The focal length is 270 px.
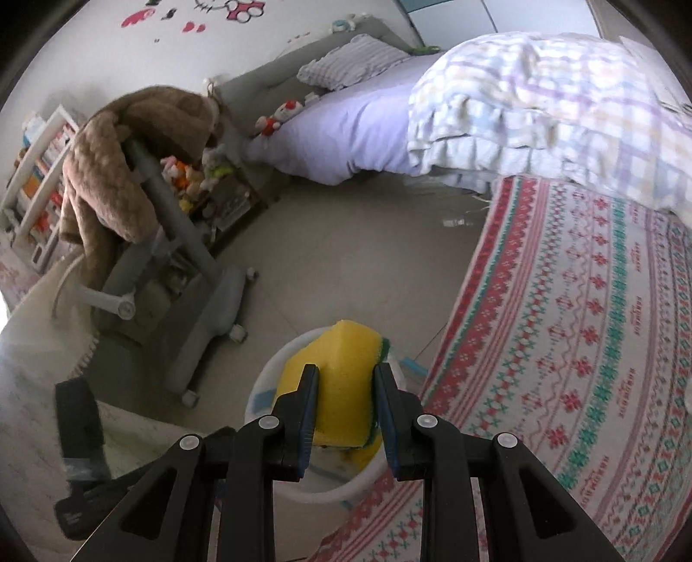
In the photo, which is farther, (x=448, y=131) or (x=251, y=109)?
(x=251, y=109)

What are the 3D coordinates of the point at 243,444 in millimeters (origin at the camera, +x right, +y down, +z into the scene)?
(-29, 39, 63)

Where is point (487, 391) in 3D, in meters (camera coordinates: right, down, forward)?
(0.102, 0.063, 0.169)

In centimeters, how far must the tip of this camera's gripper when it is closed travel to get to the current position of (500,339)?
13.2

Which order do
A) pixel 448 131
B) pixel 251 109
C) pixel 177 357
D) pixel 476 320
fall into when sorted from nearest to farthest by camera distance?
1. pixel 476 320
2. pixel 448 131
3. pixel 177 357
4. pixel 251 109

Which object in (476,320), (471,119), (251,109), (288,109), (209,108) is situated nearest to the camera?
(476,320)

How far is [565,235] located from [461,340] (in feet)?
0.521

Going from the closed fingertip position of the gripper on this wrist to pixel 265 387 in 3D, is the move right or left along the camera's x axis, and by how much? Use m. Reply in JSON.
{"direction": "left", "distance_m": 0.099}

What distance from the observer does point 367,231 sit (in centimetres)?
87.4

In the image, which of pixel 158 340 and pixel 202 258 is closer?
pixel 202 258

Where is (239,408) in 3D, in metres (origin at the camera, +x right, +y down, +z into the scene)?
(-0.316, 0.303, 0.693)

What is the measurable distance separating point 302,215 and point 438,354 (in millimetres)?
1107

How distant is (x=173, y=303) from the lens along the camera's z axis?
134.9cm

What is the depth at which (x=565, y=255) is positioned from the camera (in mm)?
187

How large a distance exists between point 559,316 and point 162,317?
1.733 metres

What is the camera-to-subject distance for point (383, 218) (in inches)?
34.49

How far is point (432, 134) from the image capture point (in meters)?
0.322

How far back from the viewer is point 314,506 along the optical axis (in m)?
0.443

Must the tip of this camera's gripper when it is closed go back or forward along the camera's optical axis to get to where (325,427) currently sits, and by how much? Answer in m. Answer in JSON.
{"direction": "back", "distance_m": 0.029}

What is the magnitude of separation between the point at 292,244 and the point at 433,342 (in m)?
0.736

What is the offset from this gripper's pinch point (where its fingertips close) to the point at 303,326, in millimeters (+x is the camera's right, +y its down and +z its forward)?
(-130, 27, 629)

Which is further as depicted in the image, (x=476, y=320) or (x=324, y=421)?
(x=476, y=320)

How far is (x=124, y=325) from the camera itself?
3.847 ft

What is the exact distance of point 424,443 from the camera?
0.226ft

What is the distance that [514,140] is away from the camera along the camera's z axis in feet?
0.780

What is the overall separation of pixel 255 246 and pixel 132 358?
108.0cm

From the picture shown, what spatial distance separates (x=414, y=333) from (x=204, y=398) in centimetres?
72.5
